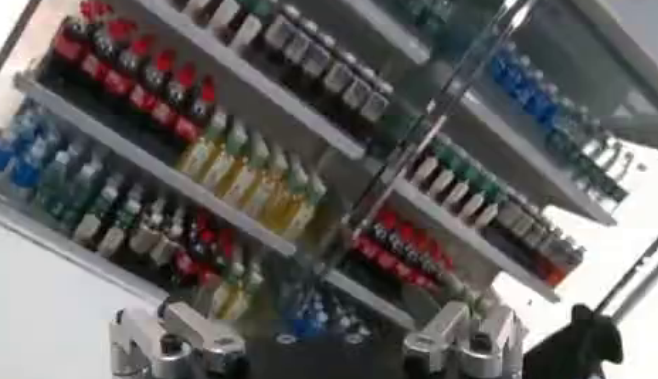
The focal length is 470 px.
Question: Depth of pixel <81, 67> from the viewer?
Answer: 3.7 ft

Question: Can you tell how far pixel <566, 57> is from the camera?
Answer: 5.4 ft

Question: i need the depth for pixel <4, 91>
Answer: 4.5 ft

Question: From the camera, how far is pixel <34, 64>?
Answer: 3.6 ft

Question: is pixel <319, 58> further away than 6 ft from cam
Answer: no

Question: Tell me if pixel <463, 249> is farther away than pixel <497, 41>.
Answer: yes

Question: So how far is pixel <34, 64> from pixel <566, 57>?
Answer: 5.4 ft

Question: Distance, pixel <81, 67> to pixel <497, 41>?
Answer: 3.6 ft

